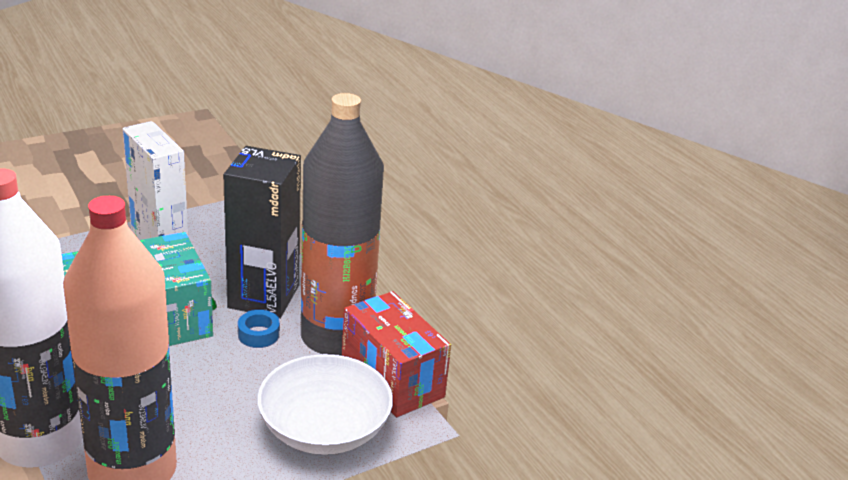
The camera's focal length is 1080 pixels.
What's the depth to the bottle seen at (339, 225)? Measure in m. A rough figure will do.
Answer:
roughly 1.2m
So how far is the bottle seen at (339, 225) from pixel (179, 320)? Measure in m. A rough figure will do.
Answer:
roughly 0.2m
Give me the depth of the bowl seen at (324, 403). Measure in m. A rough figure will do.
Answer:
roughly 1.2m
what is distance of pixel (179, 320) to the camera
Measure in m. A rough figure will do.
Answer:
roughly 1.2m
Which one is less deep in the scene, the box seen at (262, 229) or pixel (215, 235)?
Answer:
the box seen at (262, 229)
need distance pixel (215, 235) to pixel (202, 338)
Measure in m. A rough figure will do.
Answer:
roughly 0.2m
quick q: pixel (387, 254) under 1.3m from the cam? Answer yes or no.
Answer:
no
